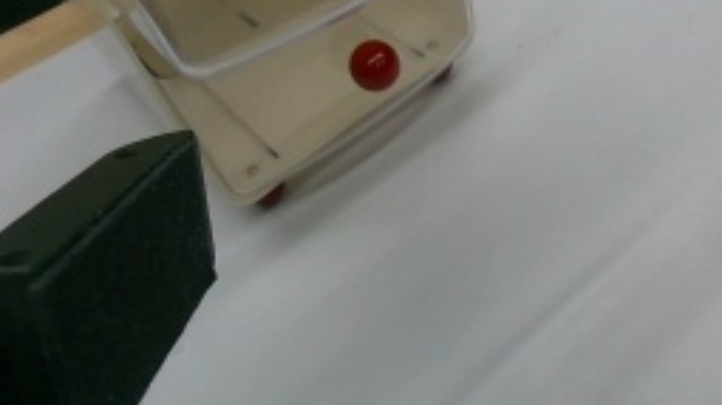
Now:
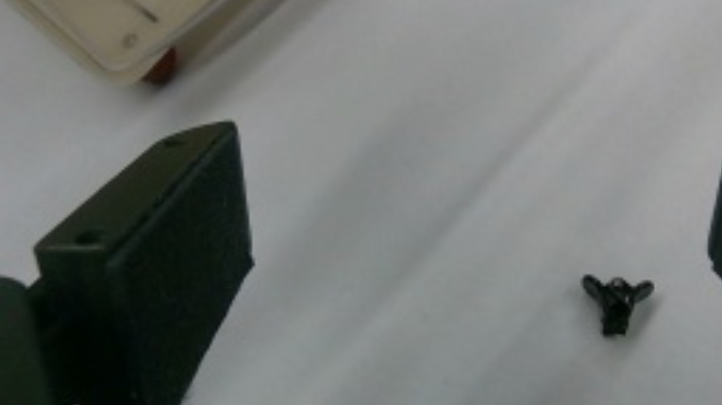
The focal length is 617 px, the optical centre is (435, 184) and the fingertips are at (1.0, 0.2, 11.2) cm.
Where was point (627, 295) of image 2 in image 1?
out of view
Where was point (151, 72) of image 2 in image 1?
[264, 198]
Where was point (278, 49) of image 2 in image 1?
[370, 190]
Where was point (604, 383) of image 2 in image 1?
out of view
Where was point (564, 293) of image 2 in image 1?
out of view
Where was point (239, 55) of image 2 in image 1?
[336, 191]
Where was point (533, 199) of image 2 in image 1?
[579, 344]
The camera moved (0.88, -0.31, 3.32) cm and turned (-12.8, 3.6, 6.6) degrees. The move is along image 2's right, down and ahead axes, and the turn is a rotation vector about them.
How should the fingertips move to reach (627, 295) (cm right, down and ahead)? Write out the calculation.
Match in image 1: out of view, so can't triangulate
Depth by eye ≈ 14.3 cm
Right of the camera = (x - centre x) * depth / focal length = (627 - 435) * 14.3 / 617 = 4.4 cm
Down from the camera = (y - centre y) * depth / focal length = (295 - 184) * 14.3 / 617 = 2.6 cm
Offset = (right, down, depth) - fingertips = (4.4, 2.6, 14.3) - (1.0, 0.2, 11.2) = (3.4, 2.4, 3.1) cm
Between the fingers? no
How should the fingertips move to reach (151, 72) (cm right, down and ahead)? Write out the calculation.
Match in image 1: (264, 198)
Lens distortion: small
Corrected for the turn = (264, 198) rotated by (12.8, -3.6, -6.6) degrees = (213, 80)
Disparity in x = 213 - 151 = 62 px
Pixels from centre = 213 - 435 = -222 px
Depth = (focal length * move right - pixels from centre * move ahead) / disparity = (617 * 0.88 - (-222) * 3.32) / 62 = (542.96 - (-737.04)) / 62 = 1280 / 62 = 20.6 cm
Right of the camera = (x - centre x) * depth / focal length = (151 - 435) * 20.6 / 617 = -9.5 cm
Down from the camera = (y - centre y) * depth / focal length = (72 - 184) * 20.6 / 617 = -3.7 cm
Offset = (right, down, depth) - fingertips = (-9.5, -3.7, 20.6) - (1.0, 0.2, 11.2) = (-10.5, -3.9, 9.4) cm
Between the fingers? no
